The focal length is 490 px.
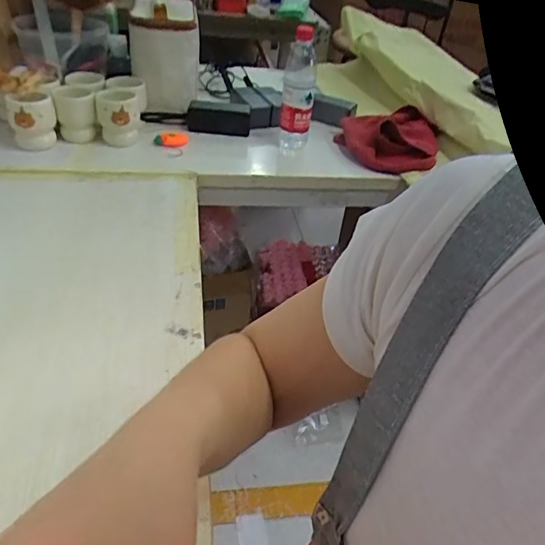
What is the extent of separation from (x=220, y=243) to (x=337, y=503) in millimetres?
971

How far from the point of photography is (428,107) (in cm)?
102.9

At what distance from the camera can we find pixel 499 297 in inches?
8.53

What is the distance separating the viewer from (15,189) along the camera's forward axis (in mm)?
764

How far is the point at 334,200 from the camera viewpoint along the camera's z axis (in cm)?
97.0

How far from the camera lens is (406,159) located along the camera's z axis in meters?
0.95

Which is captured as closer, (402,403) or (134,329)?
(402,403)

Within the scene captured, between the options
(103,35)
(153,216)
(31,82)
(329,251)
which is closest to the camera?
(153,216)

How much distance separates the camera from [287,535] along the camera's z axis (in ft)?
3.56

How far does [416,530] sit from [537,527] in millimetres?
58

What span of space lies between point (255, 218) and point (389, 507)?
4.465ft

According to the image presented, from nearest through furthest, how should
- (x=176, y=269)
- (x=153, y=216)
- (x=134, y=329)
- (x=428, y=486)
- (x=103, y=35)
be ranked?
(x=428, y=486), (x=134, y=329), (x=176, y=269), (x=153, y=216), (x=103, y=35)

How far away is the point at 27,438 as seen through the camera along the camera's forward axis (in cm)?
42.7

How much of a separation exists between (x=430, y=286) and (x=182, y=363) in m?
0.34

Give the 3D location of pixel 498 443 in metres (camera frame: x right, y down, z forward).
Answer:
(0.094, 0.071, 0.201)

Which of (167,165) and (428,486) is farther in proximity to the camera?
(167,165)

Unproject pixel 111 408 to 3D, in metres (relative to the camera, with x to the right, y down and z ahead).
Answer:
(-0.154, 0.130, 0.465)

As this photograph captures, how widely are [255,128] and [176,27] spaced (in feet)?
0.78

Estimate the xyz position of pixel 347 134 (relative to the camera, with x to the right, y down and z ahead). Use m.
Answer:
(0.150, -0.276, 0.974)

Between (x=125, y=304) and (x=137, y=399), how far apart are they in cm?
13.8

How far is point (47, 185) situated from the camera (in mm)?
776

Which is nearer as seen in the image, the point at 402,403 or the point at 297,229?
the point at 402,403

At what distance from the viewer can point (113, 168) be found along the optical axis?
85.5cm
